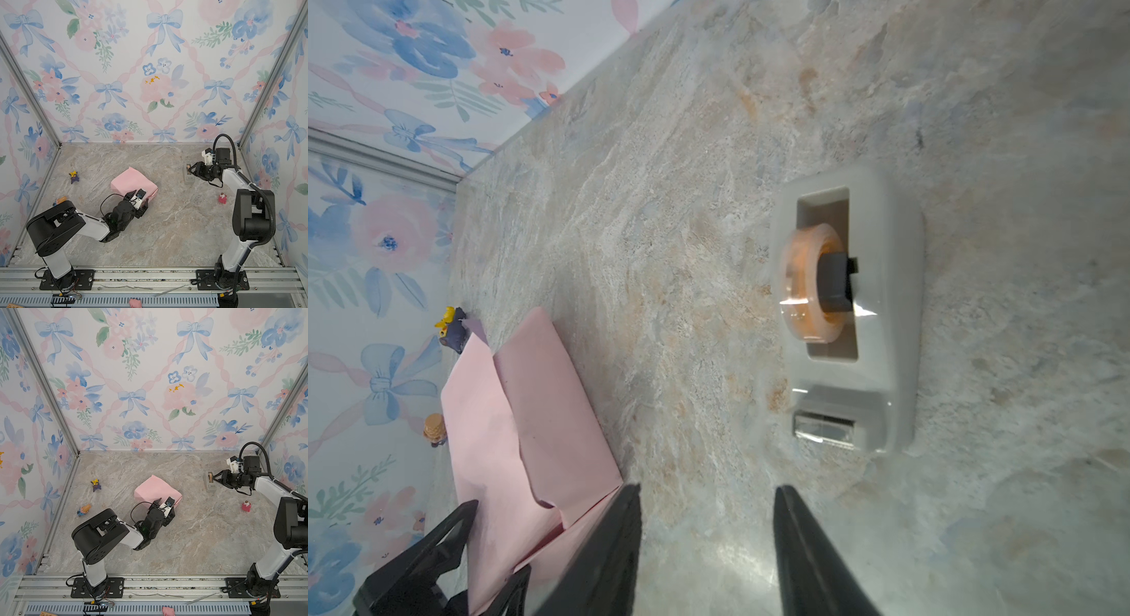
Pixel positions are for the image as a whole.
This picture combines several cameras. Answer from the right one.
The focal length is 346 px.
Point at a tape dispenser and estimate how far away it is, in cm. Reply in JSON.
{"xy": [848, 309], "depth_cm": 14.3}
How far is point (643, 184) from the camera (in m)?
0.307
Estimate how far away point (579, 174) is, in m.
0.382
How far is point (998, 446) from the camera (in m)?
0.142
